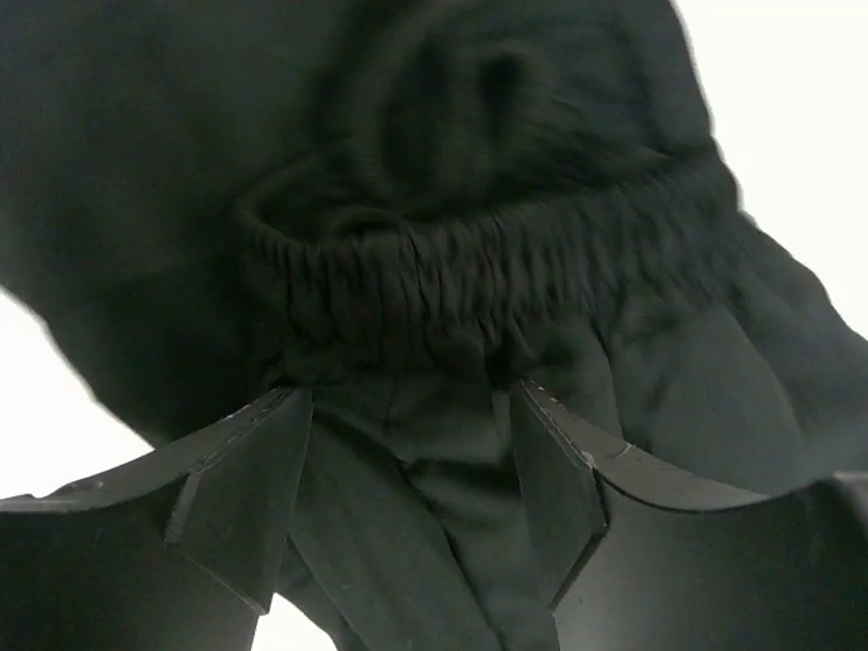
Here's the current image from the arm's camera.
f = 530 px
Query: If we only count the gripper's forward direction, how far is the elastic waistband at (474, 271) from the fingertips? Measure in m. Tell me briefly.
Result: The approach-axis offset between the TCP and the elastic waistband at (474, 271) is 0.021 meters.
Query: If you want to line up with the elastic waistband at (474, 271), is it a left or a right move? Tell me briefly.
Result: Measured against the claw, the elastic waistband at (474, 271) lies right.
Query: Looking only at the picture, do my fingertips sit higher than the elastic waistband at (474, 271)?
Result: No.
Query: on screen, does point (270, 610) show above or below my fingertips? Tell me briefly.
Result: Point (270, 610) appears below the fingertips in the image.
